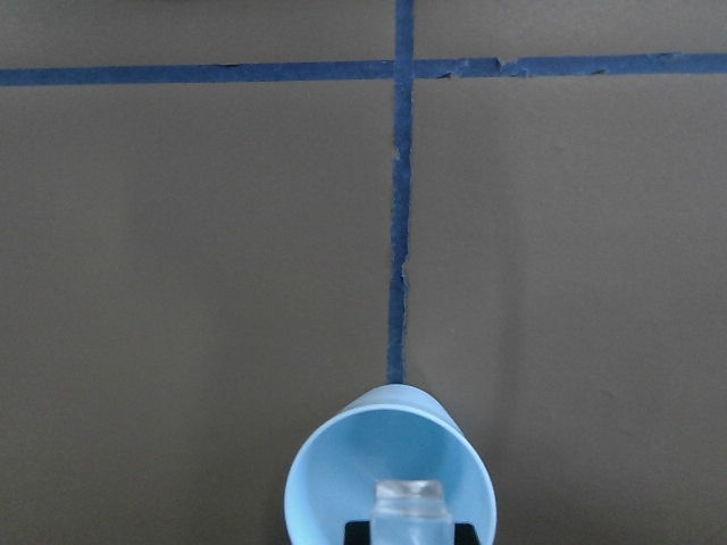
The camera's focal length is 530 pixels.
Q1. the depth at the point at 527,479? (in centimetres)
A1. About 26.7cm

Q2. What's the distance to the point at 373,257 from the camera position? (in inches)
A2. About 10.9in

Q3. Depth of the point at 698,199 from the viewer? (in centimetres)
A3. About 25.7cm

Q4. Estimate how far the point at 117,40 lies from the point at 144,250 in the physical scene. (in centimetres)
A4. About 11.8cm

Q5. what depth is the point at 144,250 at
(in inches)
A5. About 11.4in

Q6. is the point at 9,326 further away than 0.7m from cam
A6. No

